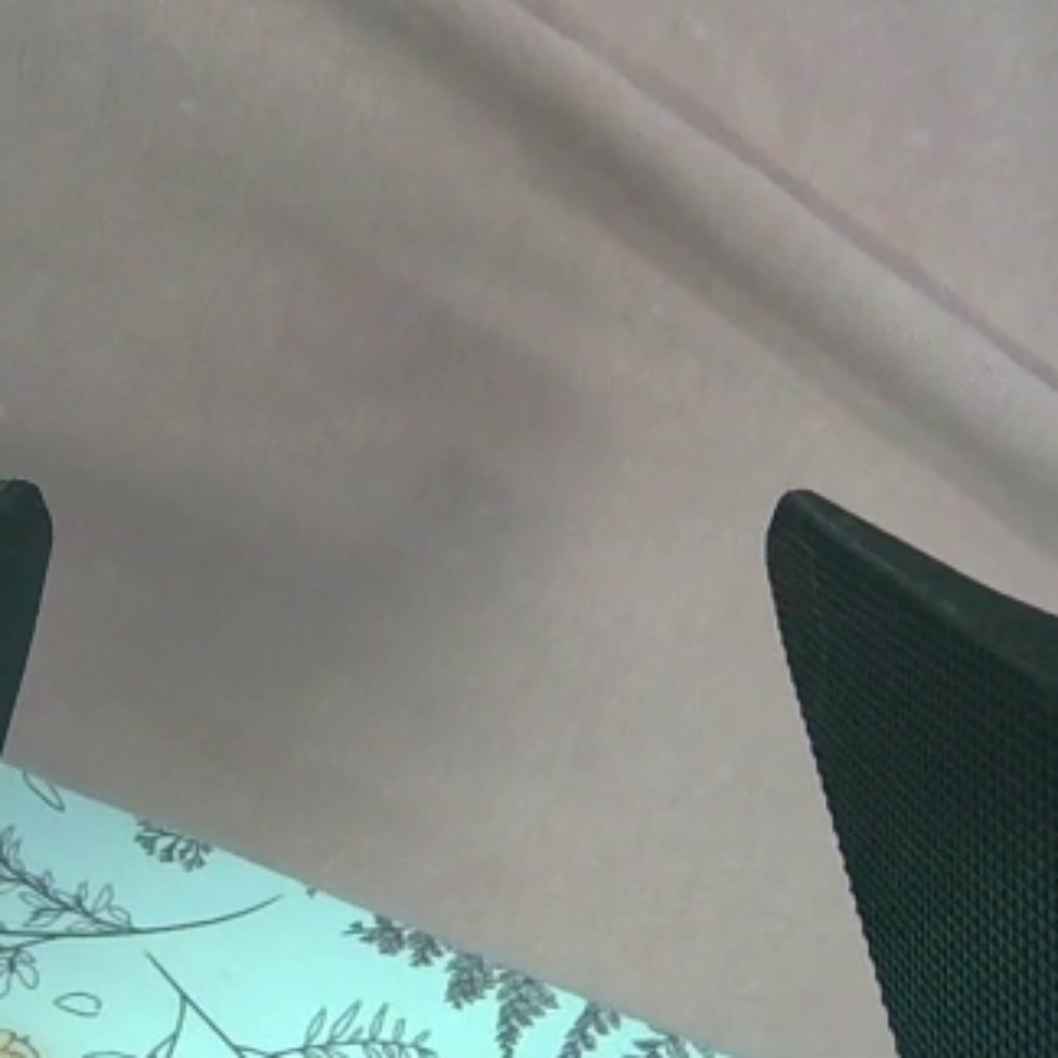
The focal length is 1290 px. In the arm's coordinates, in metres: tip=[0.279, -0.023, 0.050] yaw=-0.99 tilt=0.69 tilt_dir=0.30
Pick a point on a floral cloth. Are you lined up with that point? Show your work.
Floral cloth: at (148, 987)
Where the gripper would land if it went straight down: (344, 436)
Error right in the image ~ -0.031 m
Error up in the image ~ -0.090 m
Image right, in the arm's axes = (cos(yaw), sin(yaw)) = (cos(-0.99), sin(-0.99)) = (0.549, -0.836)
Image up, in the arm's axes = (-sin(yaw), cos(yaw)) = (0.836, 0.549)
Move = error right * image right + error up * image up = -0.031 * (0.549, -0.836) + (-0.090) * (0.836, 0.549) = (-0.092, -0.023) m
New position = tip + move = (0.279, -0.023) + (-0.092, -0.023) = (0.187, -0.046) m
Distance to move = sqrt((-0.092)**2 + (-0.023)**2) = 0.095 m
Lined up (within 0.02 m)? 0.095 >= 0.02, so no
